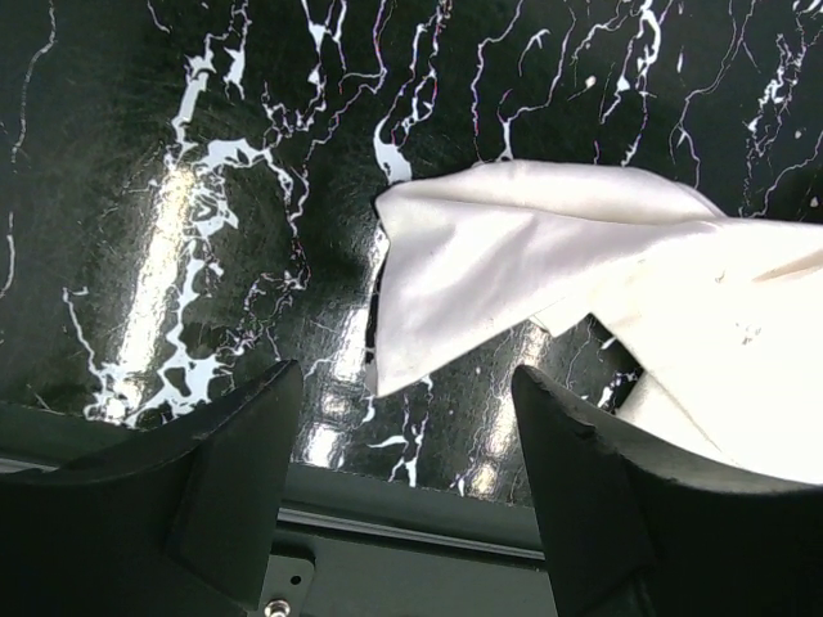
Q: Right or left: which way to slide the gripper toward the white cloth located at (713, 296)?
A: right
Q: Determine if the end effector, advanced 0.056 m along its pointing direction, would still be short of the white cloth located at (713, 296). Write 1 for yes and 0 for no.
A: 1
